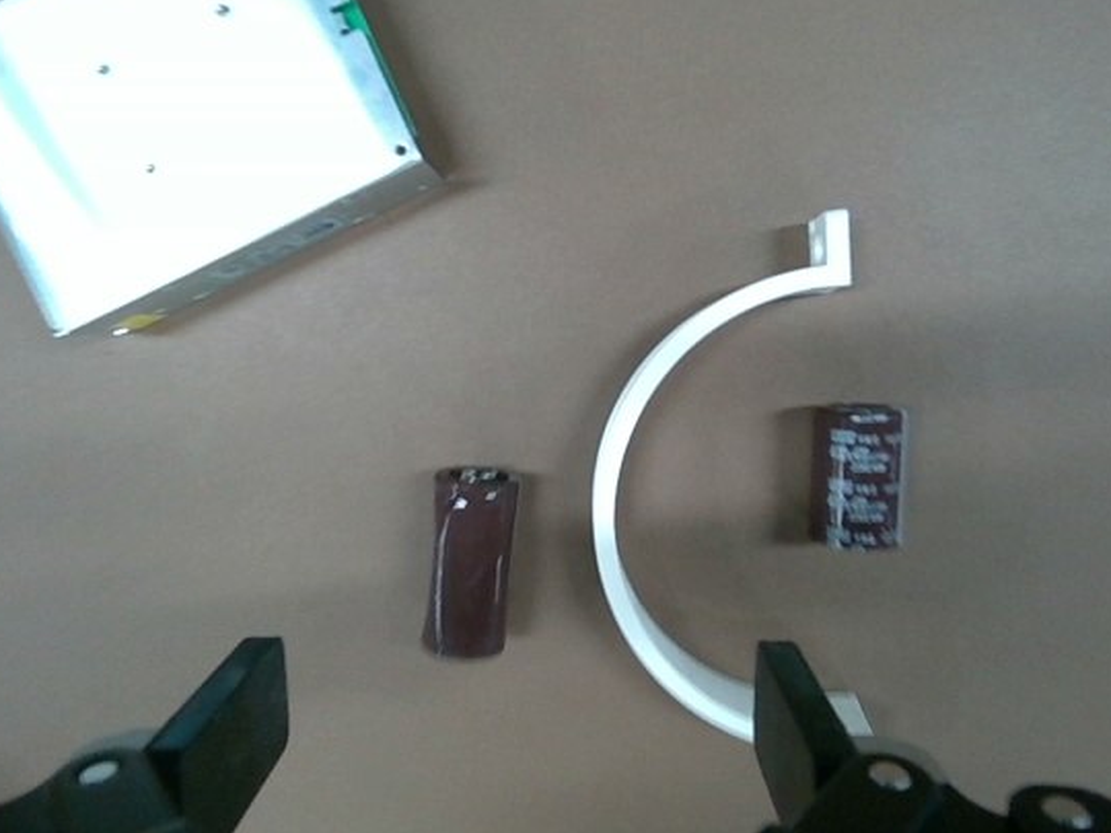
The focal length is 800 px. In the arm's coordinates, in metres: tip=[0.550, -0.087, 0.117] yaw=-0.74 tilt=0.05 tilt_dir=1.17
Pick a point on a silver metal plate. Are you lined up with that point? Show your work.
Silver metal plate: at (171, 105)
Going straight down, the gripper lands at: (548, 539)
Gap right in the image ≈ -0.112 m
Gap up in the image ≈ 0.147 m
Image right, in the arm's axes = (cos(yaw), sin(yaw)) = (cos(-0.74), sin(-0.74)) = (0.738, -0.674)
Image up, in the arm's axes = (-sin(yaw), cos(yaw)) = (0.674, 0.738)
Move = gap right · image right + gap up · image up = -0.112 · (0.738, -0.674) + 0.147 · (0.674, 0.738) = (0.016, 0.184) m
New position = tip + move = (0.550, -0.087) + (0.016, 0.184) = (0.566, 0.097) m
Length of the move = √(0.016² + 0.184²) = 0.185 m
Lined up (within 0.02 m)? 0.185 ≥ 0.02, so no
